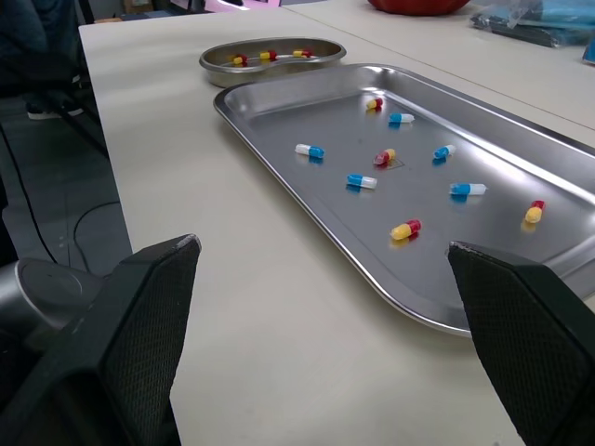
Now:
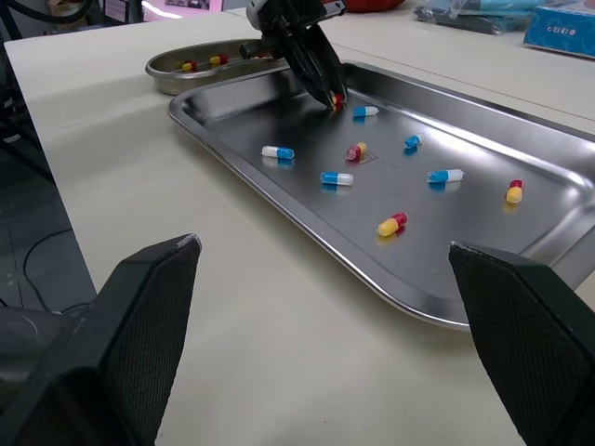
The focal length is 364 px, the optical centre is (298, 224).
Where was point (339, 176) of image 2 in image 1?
[363, 179]
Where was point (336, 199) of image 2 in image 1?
[356, 200]
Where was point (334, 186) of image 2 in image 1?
[357, 188]
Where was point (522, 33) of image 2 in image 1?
[583, 48]
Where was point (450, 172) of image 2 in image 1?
[473, 186]
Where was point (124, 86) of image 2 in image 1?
[178, 75]
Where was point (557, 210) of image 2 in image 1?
[577, 234]
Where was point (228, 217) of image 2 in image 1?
[255, 207]
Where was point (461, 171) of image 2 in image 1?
[484, 186]
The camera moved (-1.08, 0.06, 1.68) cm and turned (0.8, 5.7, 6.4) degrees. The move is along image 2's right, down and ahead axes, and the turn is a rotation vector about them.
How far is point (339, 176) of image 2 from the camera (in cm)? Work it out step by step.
Match in image 1: (363, 179)
Lens distortion: small
Without the rotation = (363, 179) rotated by (-0.8, -5.7, -6.4) degrees = (321, 180)
Parallax in x = 321 - 339 = -18 px
Pixels from centre = 321 - 298 = 23 px
Depth = (focal length * move right - pixels from centre * move ahead) / parallax = (364 * (-1.08) - 23 * 1.68) / (-18) = (-393.12 - 38.64) / (-18) = -431.76 / (-18) = 24.0 cm
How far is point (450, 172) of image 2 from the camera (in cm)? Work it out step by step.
Match in image 1: (473, 186)
Lens distortion: small
Without the rotation = (473, 186) rotated by (-0.8, -5.7, -6.4) degrees = (425, 176)
Parallax in x = 425 - 450 = -25 px
Pixels from centre = 425 - 298 = 127 px
Depth = (focal length * move right - pixels from centre * move ahead) / parallax = (364 * (-1.08) - 127 * 1.68) / (-25) = (-393.12 - 213.36) / (-25) = -606.48 / (-25) = 24.3 cm
